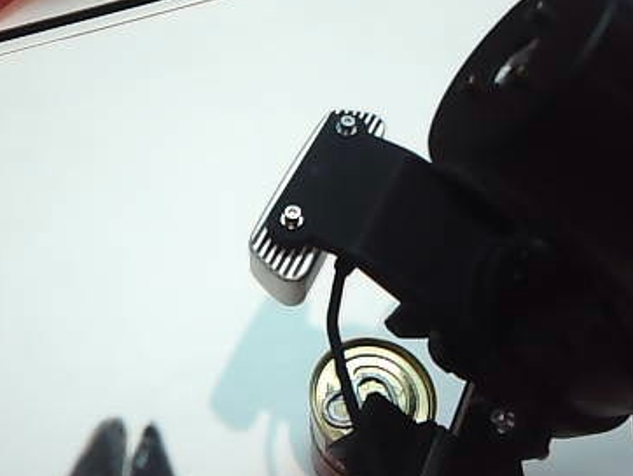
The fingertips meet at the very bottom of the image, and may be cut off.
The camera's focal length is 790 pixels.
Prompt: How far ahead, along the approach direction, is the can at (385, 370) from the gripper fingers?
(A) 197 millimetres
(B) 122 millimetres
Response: A

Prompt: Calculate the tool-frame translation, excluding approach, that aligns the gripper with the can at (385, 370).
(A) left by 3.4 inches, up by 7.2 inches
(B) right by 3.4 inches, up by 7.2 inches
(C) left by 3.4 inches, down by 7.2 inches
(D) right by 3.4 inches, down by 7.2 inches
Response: D

